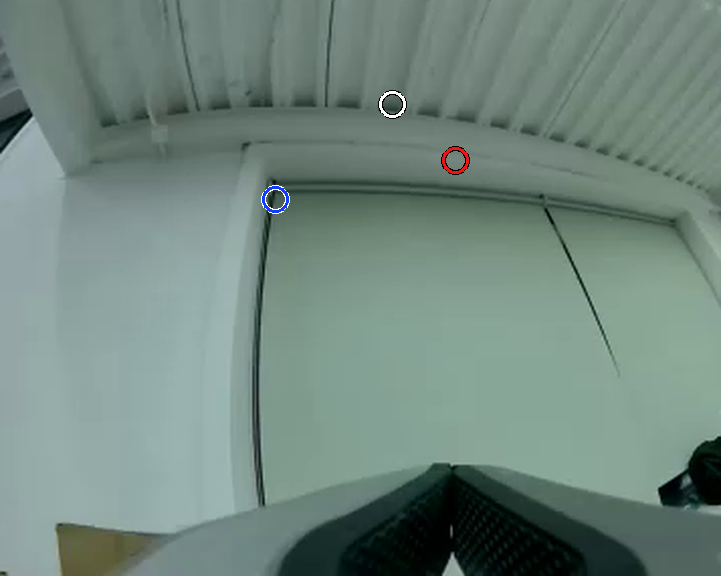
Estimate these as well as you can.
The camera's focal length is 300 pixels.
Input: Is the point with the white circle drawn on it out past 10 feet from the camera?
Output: No.
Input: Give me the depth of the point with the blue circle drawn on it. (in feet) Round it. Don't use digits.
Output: Six feet.
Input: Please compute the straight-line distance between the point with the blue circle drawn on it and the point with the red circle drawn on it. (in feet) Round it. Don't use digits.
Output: Three feet.
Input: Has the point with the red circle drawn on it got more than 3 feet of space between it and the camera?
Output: Yes.
